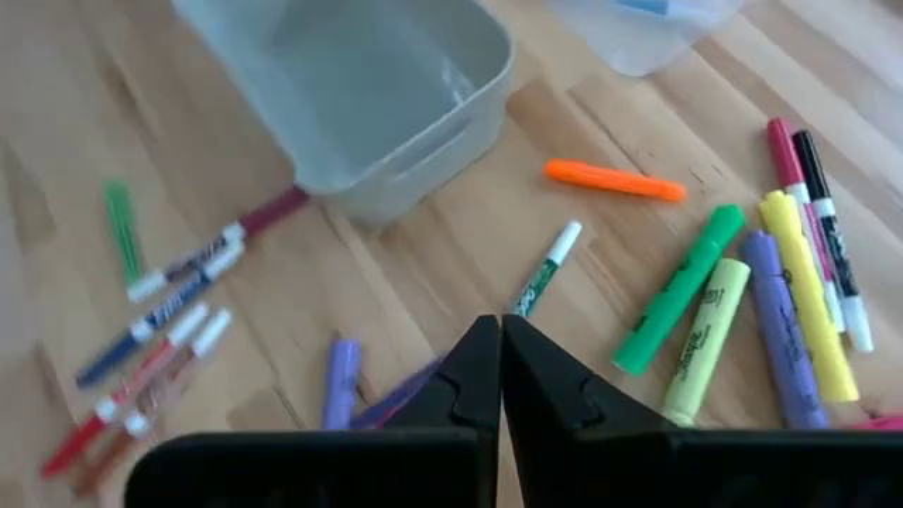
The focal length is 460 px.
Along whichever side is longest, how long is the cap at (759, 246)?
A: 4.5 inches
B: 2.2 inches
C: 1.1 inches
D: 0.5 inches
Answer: C: 1.1 inches
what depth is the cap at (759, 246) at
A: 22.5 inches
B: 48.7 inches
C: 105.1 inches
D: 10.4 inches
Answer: D: 10.4 inches
